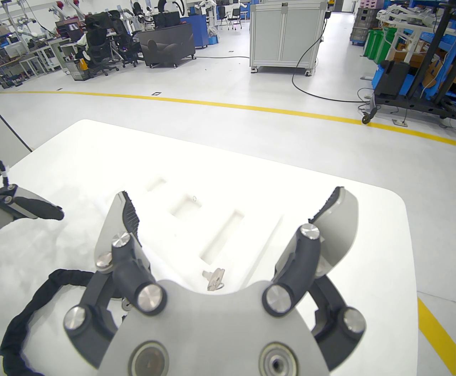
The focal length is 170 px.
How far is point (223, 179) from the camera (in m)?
0.329
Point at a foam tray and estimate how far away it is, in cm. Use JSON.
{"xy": [177, 199], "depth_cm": 31.6}
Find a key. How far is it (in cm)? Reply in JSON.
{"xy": [213, 280], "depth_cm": 21.7}
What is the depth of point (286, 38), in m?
2.211
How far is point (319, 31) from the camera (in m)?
2.036
